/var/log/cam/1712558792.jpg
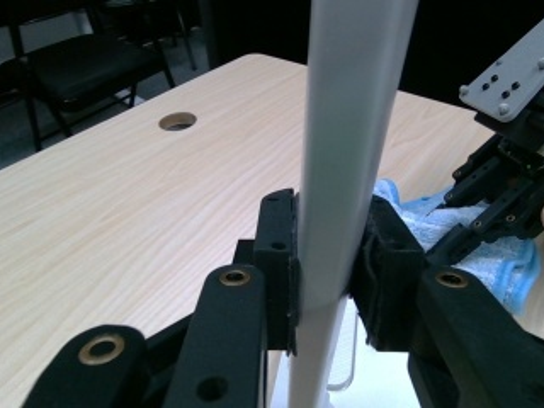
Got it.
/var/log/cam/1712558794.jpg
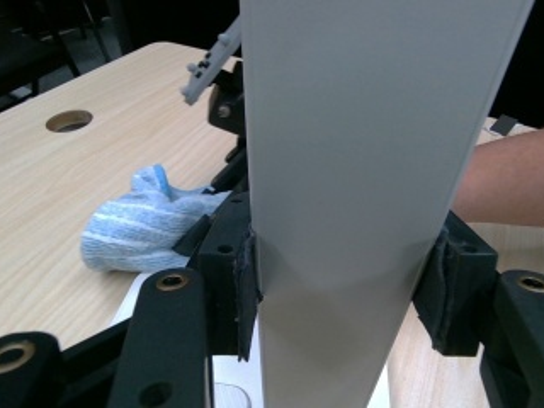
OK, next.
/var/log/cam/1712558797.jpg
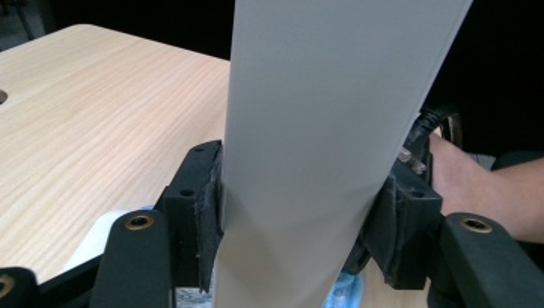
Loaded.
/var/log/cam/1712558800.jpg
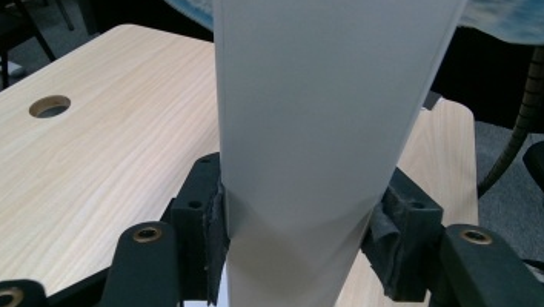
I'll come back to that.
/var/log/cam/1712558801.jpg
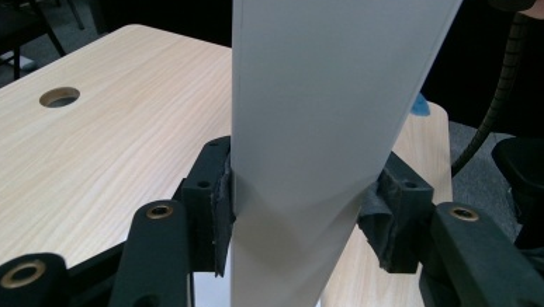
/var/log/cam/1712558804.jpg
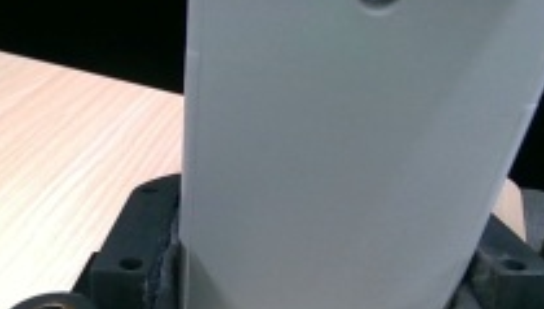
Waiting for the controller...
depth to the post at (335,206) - 0.077 m
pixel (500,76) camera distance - 0.067 m
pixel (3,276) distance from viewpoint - 0.363 m
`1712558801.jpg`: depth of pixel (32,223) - 0.276 m
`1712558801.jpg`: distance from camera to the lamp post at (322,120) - 0.075 m
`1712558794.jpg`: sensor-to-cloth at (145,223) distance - 0.250 m
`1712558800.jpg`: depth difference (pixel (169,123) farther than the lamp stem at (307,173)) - 0.329 m
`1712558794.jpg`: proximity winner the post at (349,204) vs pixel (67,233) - the post at (349,204)
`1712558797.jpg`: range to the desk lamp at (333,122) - 0.073 m
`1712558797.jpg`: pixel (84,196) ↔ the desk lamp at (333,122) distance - 0.265 m
